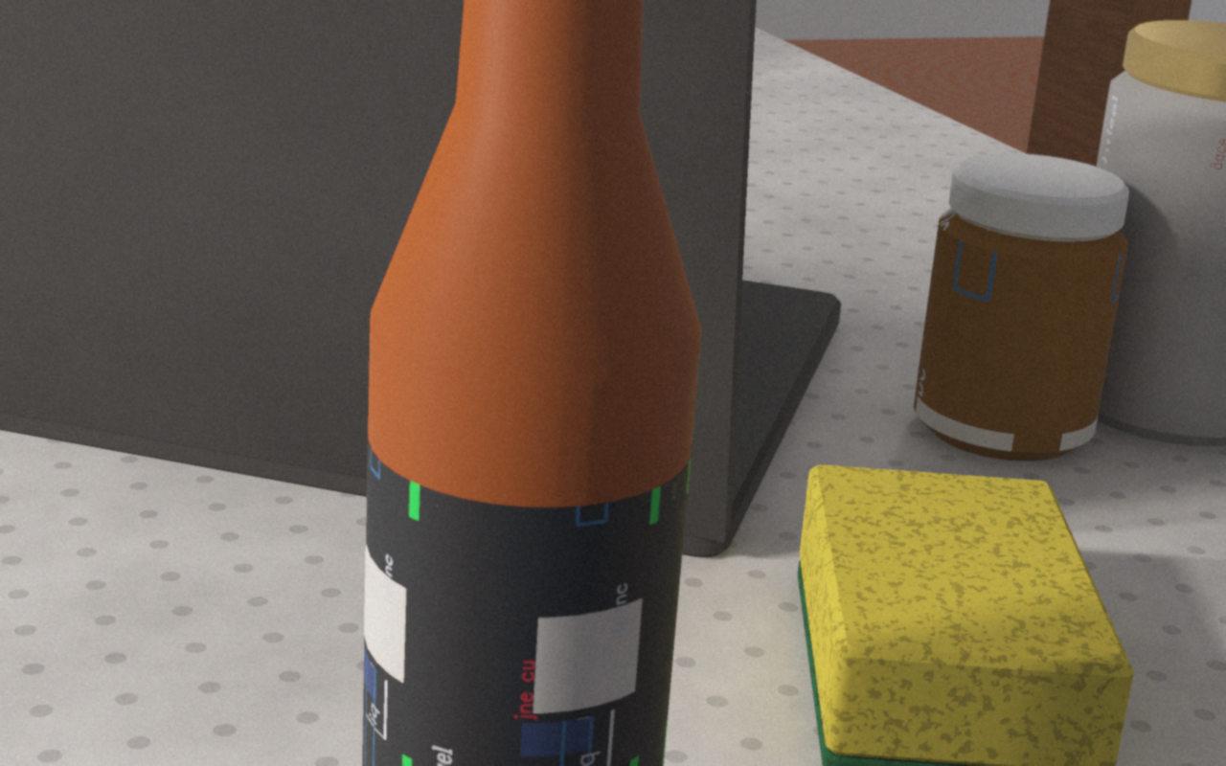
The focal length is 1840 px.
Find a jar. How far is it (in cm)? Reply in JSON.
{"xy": [1022, 305], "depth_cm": 61.1}
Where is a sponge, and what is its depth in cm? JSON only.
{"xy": [954, 624], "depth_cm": 44.9}
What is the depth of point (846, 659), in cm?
43.6
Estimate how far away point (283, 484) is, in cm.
58.2
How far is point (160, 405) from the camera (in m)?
0.579
